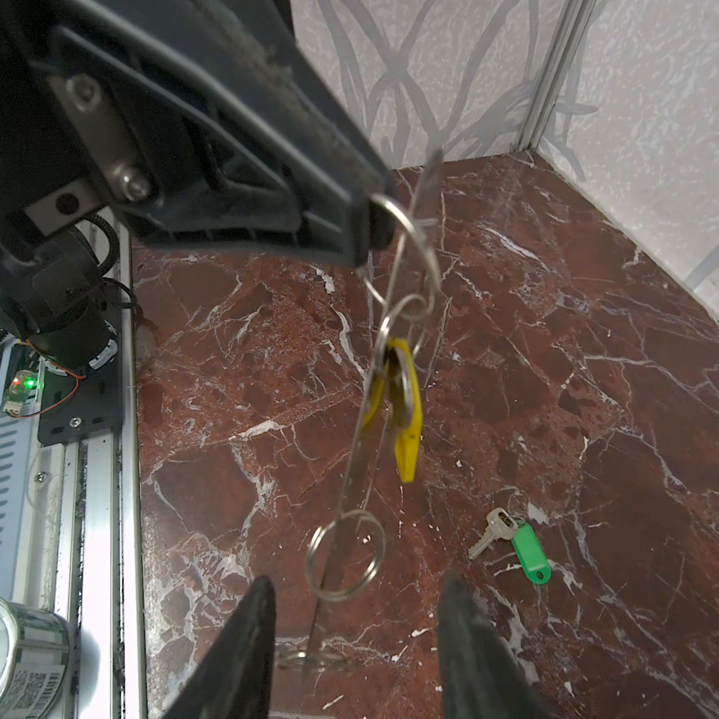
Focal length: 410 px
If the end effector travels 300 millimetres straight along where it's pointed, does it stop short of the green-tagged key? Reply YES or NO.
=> NO.
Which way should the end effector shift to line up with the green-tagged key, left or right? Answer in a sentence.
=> From the hand's current position, the green-tagged key is to the right.
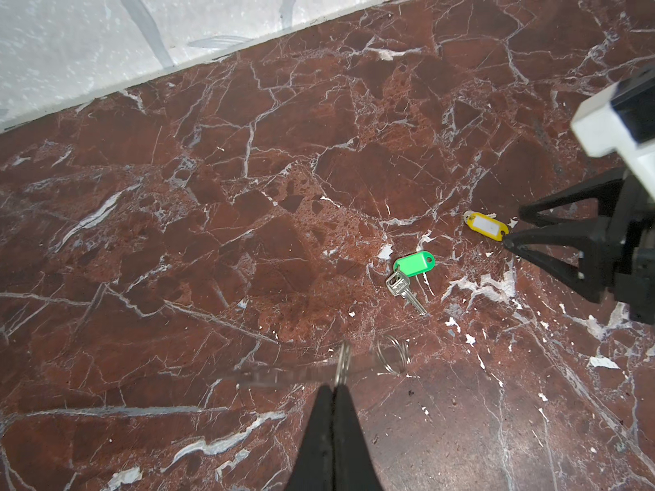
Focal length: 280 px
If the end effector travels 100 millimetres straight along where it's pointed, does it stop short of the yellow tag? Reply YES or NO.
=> YES.
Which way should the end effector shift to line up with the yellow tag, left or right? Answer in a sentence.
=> From the hand's current position, the yellow tag is to the right.
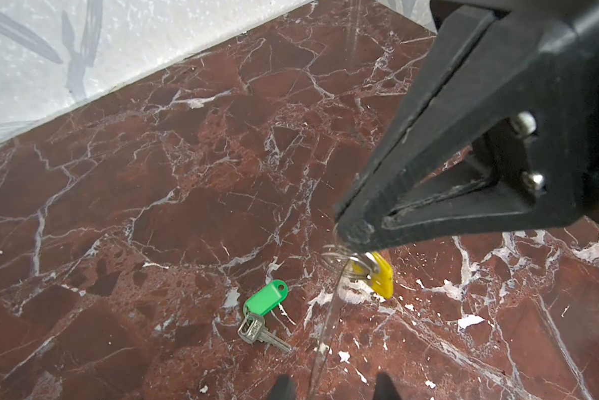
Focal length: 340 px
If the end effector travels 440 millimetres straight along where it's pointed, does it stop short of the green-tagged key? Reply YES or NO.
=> NO.
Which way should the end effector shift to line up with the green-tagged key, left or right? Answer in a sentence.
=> From the hand's current position, the green-tagged key is to the left.
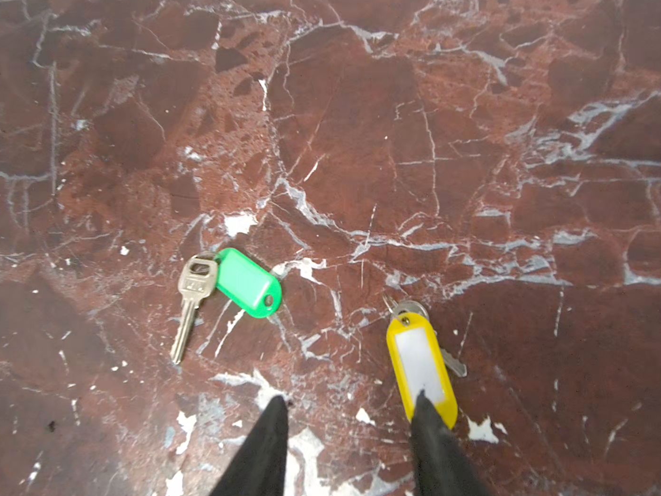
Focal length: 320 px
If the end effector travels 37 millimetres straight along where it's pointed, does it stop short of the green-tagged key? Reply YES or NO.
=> YES.
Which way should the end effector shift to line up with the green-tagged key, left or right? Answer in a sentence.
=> From the hand's current position, the green-tagged key is to the left.
